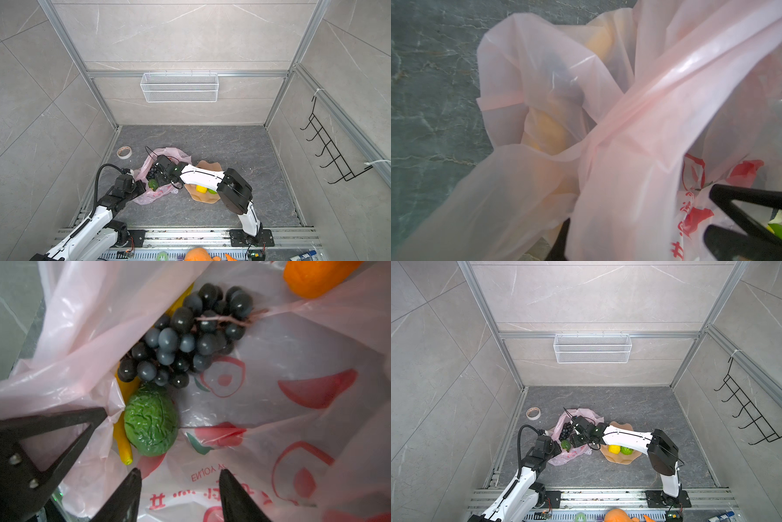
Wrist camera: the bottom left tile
What is the lateral distance, with direction, from the gripper tips to the wrinkled green fruit @ (149, 423)?
Left: 0.029 meters
tcp to the wrinkled green fruit @ (149, 423) along the approach axis, how far
0.054 meters
